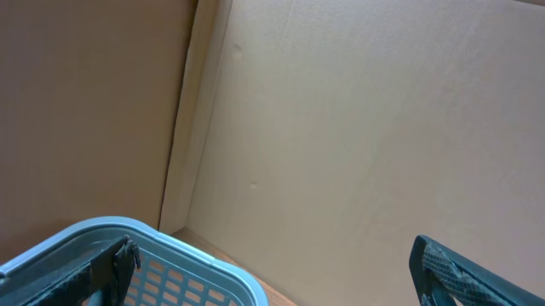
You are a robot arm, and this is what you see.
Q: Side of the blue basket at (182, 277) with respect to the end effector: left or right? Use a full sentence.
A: The side of the gripper that the blue basket at (182, 277) is on is the left.
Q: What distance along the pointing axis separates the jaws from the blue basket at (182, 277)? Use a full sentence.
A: The axial distance from the jaws to the blue basket at (182, 277) is 21.9 centimeters.
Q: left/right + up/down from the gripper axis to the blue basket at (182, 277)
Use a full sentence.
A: The sideways and vertical offset from the gripper's axis to the blue basket at (182, 277) is 13.6 centimeters left and 27.9 centimeters down.
